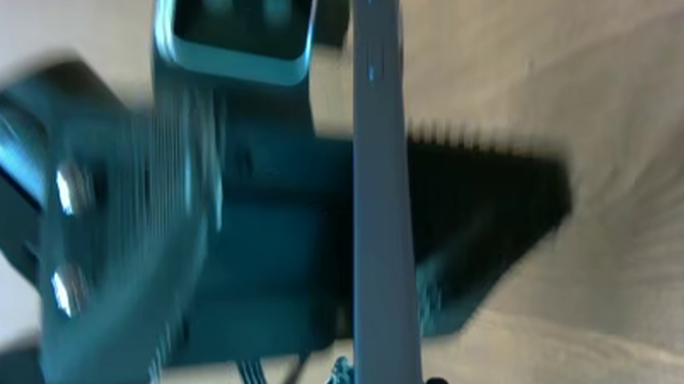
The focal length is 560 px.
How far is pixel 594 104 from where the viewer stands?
14.70 inches

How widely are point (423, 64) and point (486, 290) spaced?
1.579ft

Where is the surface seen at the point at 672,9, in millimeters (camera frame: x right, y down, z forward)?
(199, -110, 311)

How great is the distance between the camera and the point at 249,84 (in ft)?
0.576

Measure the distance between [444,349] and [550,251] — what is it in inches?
8.47

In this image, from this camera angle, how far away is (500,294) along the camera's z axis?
489 mm

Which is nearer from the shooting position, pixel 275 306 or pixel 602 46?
pixel 275 306

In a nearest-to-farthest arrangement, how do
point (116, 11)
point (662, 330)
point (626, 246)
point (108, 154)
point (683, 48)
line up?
point (108, 154)
point (683, 48)
point (662, 330)
point (626, 246)
point (116, 11)

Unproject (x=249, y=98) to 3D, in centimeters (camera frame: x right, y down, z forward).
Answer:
(-2.8, -2.9, 17.5)

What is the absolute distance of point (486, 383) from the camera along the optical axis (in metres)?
0.518

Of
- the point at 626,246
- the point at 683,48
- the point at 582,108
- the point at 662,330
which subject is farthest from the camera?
the point at 582,108

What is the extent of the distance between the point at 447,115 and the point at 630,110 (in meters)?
0.224

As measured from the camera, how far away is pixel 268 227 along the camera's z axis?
15.2 cm

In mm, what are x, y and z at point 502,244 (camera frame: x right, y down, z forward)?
(39, 13, 131)

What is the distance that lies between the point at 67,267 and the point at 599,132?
345 millimetres

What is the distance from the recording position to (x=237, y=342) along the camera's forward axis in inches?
5.85

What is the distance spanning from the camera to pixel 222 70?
0.172m

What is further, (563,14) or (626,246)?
(563,14)

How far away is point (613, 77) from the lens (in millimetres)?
356

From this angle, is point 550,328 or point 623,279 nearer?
point 623,279

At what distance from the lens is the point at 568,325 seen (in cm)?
41.0

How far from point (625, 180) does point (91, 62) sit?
0.678 meters

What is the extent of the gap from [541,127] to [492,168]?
0.318 meters
